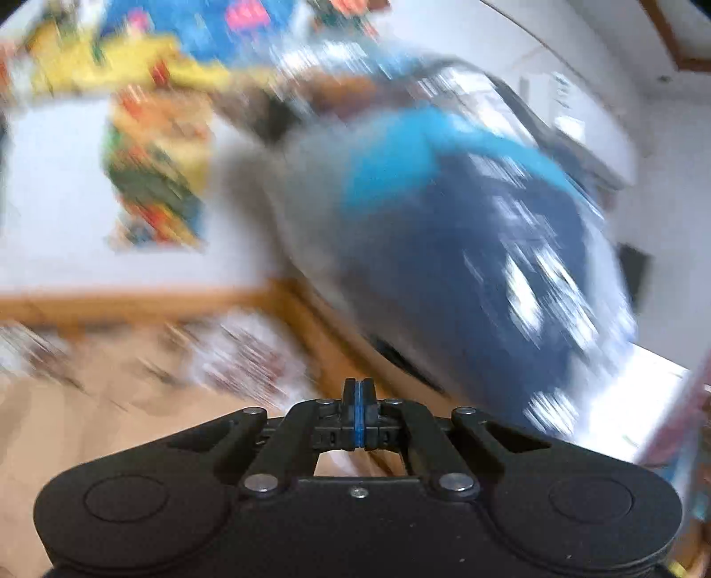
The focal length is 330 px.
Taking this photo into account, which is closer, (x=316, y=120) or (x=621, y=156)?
(x=316, y=120)

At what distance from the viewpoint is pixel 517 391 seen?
19.3 cm

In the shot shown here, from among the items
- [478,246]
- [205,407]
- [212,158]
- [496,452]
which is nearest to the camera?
[496,452]

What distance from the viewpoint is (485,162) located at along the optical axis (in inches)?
10.22

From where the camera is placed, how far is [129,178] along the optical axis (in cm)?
58.5

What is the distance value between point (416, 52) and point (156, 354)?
2.220 feet

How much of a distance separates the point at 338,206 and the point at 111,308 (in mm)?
598

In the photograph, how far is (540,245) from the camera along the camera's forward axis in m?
0.218

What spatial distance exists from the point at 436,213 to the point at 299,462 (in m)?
0.238

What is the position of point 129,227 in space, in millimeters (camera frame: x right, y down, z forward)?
(-532, -185, 624)

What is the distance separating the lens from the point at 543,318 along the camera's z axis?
0.200m

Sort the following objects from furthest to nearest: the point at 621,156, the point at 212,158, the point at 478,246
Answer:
1. the point at 621,156
2. the point at 212,158
3. the point at 478,246

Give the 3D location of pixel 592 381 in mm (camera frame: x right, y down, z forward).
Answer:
(155, 49, 182)

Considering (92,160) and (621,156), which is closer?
(92,160)

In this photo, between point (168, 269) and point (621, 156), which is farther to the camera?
point (621, 156)

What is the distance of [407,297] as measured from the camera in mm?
275

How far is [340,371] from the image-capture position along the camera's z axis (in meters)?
0.485

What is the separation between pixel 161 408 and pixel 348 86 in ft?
1.913

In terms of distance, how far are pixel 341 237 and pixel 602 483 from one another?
1.085 ft

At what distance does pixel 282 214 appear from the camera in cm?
46.0

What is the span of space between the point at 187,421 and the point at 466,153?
20.87 inches

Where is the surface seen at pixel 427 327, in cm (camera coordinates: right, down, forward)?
(5.2, 1.5, 25.8)

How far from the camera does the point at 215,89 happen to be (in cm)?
58.9
